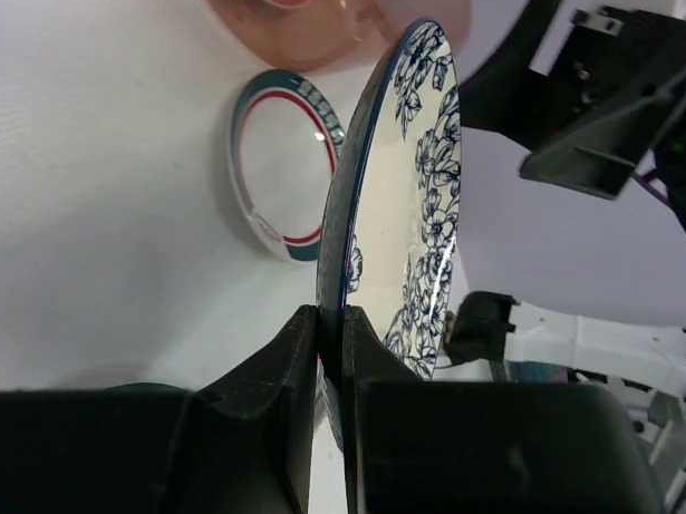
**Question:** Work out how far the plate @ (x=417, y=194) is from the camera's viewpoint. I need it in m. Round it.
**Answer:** 0.24 m

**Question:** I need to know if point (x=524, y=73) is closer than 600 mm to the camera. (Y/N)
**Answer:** Y

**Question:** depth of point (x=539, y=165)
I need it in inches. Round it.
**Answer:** 9 in

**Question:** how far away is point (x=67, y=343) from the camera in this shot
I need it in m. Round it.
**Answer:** 0.27 m

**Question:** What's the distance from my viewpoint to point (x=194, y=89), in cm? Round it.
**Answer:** 36 cm

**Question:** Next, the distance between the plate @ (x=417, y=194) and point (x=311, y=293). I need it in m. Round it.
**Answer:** 0.26 m

